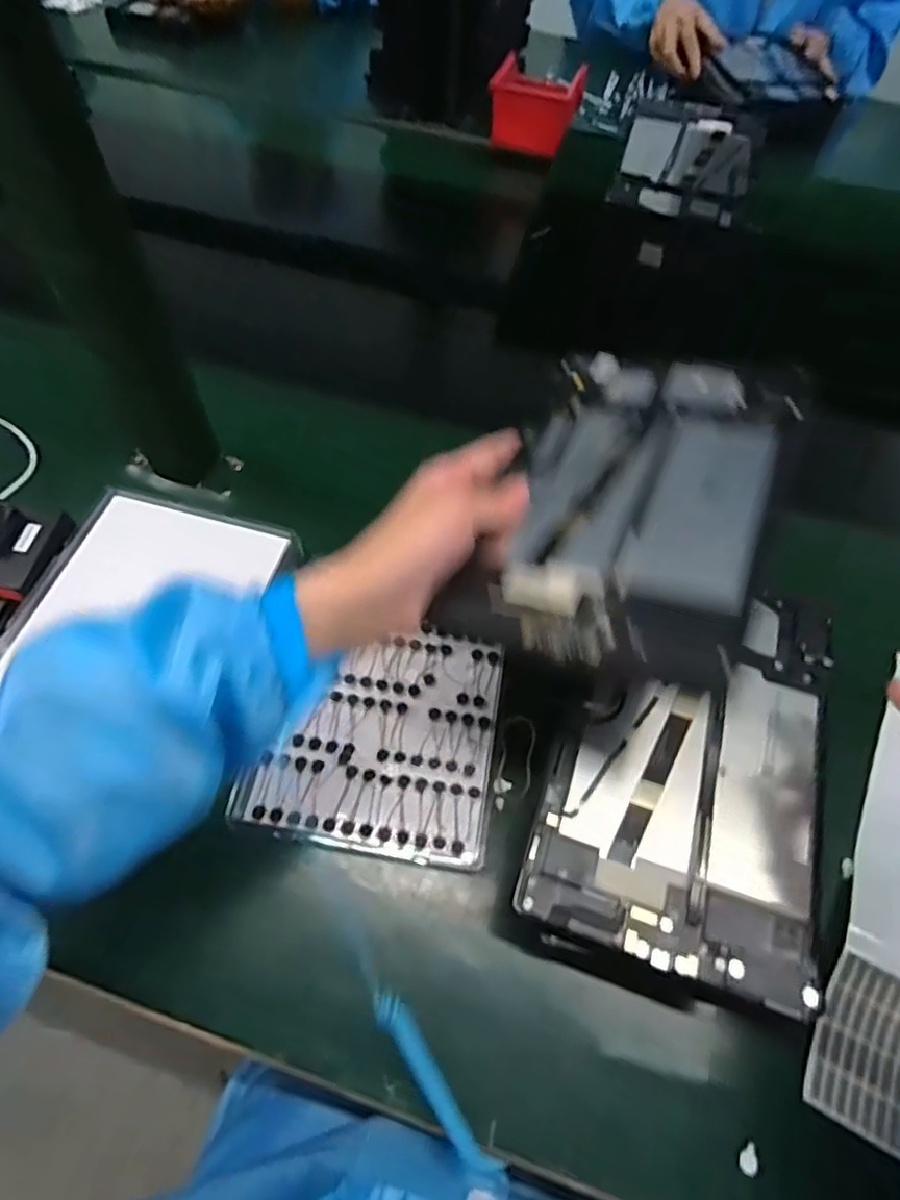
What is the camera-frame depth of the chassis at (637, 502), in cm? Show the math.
Edges: (673, 362), (590, 671)
Real size parallel to the image plane: about 17.6 cm
Size in the image = sqrt((673 - 590)^2 + (671 - 362)^2) = 320 px
Focal length: about 630 px
Depth = focal length * real size / size in the image = 630 * 17.6 / 320 = 34.6 cm
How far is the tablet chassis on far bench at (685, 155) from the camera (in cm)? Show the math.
Edges: (625, 142), (750, 178)
Real size parallel to the image plane: about 14.2 cm
Size in the image = sqrt((750 - 625)^2 + (178 - 142)^2) = 130 px
Depth = focal length * real size / size in the image = 630 * 14.2 / 130 = 68.8 cm
